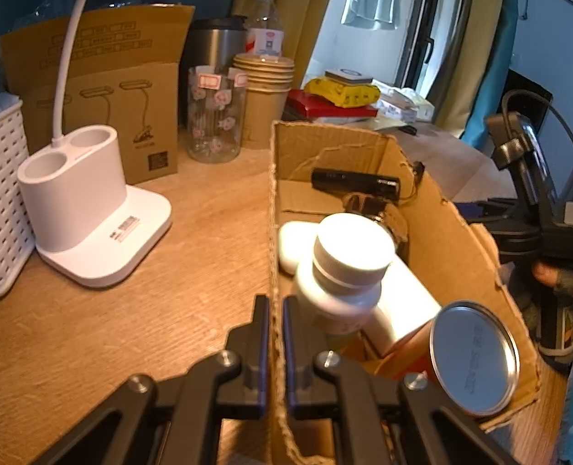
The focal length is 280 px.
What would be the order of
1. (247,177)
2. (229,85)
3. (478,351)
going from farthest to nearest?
(247,177) → (229,85) → (478,351)

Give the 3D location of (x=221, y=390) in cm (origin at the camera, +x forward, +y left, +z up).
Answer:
(6.7, 1.8, -4.4)

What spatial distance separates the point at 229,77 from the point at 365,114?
325 millimetres

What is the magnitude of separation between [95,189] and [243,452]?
195 millimetres

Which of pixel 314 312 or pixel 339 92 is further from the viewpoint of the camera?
pixel 339 92

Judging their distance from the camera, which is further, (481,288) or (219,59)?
(219,59)

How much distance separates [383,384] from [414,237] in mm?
167

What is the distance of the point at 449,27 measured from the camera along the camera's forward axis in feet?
3.643

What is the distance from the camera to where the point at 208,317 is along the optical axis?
0.162 meters

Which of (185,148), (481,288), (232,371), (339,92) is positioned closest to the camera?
(232,371)

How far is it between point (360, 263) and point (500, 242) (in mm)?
141

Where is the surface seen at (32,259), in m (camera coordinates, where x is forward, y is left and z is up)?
(0.153, 0.201, -0.021)

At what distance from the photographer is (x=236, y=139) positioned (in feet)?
0.995

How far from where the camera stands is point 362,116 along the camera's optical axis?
0.486 m

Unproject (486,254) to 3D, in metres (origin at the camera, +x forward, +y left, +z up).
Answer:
(0.137, -0.121, -0.013)

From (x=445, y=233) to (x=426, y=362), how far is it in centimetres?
11.4

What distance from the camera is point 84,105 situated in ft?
0.561

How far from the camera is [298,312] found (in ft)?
0.336

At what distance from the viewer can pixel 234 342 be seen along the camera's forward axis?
0.087m

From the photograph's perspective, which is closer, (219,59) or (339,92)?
(219,59)

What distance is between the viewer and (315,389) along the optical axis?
68 mm

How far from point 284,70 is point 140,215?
0.226 meters

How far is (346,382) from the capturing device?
6.7 cm
